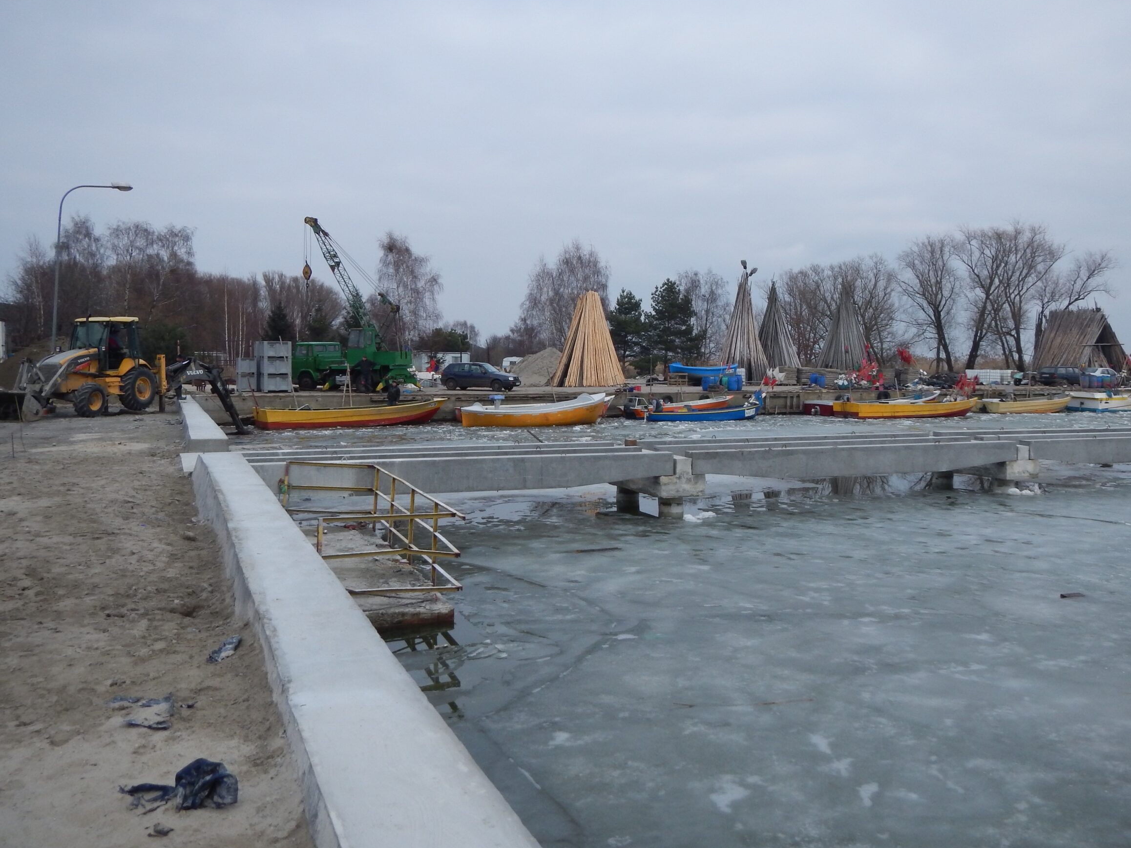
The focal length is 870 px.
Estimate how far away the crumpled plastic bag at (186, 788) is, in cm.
279.1
